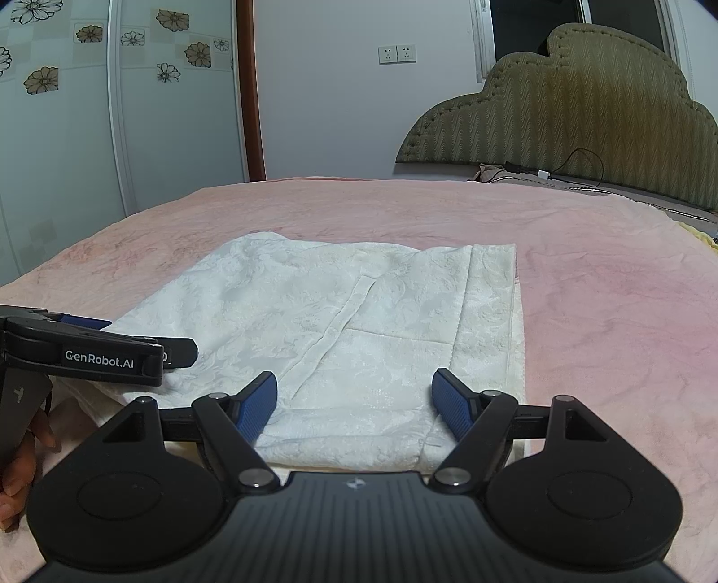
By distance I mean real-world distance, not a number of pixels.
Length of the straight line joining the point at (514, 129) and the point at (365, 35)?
I get 31.3 inches.

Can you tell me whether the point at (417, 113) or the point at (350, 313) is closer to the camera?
The point at (350, 313) is nearer.

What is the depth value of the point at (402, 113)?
It's 51.8 inches away.

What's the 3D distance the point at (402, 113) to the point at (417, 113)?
They're about 2.6 inches apart.

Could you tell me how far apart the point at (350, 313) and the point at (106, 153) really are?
They're about 42.9 inches apart.

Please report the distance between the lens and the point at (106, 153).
29.9 inches or so.

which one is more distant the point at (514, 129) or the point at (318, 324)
The point at (514, 129) sits farther back.

